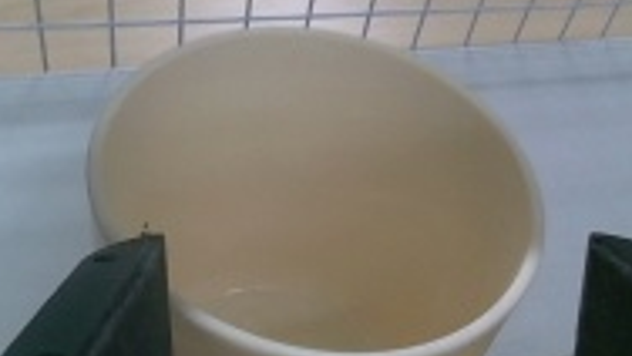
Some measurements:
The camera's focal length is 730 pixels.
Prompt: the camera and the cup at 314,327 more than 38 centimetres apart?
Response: No.

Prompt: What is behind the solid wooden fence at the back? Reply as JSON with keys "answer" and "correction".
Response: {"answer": "a light brown surface", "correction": "The barrier at the back is a wire grid, not a solid wooden fence."}

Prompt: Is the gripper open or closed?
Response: It's open.

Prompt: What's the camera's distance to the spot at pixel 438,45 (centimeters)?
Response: Around 34.5 centimetres.

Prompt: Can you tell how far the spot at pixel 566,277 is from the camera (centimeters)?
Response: Depth: 24.5 centimetres.

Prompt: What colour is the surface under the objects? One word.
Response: Grey

